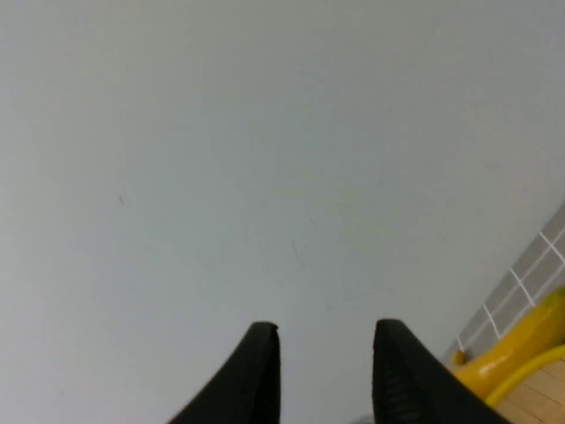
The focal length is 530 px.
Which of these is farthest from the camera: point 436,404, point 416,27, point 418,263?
point 418,263

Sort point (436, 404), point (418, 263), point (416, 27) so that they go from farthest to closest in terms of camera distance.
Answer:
point (418, 263)
point (416, 27)
point (436, 404)

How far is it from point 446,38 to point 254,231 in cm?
27.6

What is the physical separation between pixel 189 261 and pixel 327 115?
0.756 feet

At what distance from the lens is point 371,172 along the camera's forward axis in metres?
0.546

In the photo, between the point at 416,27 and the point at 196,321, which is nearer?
the point at 416,27

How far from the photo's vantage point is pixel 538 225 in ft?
1.732

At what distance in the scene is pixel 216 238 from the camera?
0.602 metres

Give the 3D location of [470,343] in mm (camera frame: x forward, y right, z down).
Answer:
(547, 196, 136)

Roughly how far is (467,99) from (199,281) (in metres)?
0.350

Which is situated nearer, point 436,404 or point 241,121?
point 436,404

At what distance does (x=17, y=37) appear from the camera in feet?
1.804

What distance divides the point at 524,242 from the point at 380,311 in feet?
0.555

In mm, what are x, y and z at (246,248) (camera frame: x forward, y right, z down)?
(599, -40, 41)

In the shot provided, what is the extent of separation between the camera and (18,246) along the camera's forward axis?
2.103ft

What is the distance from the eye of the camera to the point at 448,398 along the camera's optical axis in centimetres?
8.1

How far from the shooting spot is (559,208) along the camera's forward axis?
517 mm

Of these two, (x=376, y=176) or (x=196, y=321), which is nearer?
(x=376, y=176)

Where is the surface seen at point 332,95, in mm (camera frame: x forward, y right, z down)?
(527, 49, -115)

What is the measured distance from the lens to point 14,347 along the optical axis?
0.690 metres

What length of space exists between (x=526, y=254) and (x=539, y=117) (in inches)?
5.41

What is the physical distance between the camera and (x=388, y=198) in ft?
1.809

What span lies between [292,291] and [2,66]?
38.4 centimetres
